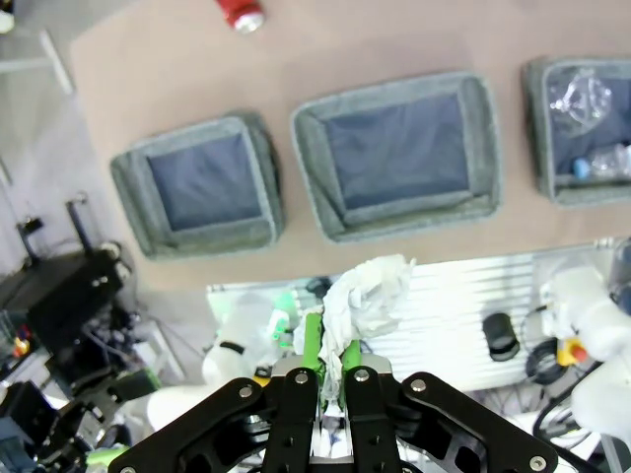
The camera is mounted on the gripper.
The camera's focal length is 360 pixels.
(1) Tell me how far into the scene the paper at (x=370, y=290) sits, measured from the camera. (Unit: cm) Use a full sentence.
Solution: The paper at (x=370, y=290) appears at a camera distance of 12.9 cm.
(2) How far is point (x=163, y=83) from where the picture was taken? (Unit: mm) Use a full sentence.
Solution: From the lens, point (x=163, y=83) is about 569 mm away.
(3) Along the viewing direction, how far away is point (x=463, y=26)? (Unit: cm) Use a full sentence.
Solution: Relative to the camera, point (x=463, y=26) sits at a depth of 44.4 cm.
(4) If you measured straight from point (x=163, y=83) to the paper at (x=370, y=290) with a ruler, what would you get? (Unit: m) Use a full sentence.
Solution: Going straight from point (x=163, y=83) to the paper at (x=370, y=290) covers 0.611 m.
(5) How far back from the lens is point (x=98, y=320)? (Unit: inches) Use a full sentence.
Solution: The camera is separated from point (x=98, y=320) by 89.9 in.
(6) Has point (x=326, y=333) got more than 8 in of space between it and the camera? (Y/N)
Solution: N
